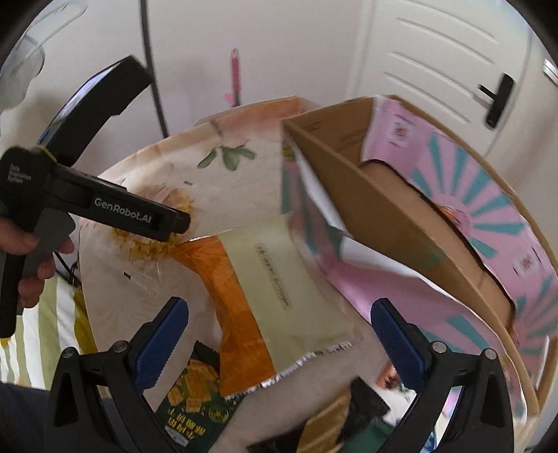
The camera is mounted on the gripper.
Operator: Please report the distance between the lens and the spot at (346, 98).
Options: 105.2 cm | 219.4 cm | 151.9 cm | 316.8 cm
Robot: 105.2 cm
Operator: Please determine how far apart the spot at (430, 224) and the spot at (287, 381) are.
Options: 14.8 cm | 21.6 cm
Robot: 21.6 cm
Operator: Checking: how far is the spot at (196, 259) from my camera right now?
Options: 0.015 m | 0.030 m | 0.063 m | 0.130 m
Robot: 0.130 m
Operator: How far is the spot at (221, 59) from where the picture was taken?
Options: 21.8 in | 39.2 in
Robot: 21.8 in
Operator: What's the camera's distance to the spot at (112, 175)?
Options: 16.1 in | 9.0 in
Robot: 9.0 in
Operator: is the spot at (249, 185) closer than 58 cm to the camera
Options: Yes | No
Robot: Yes
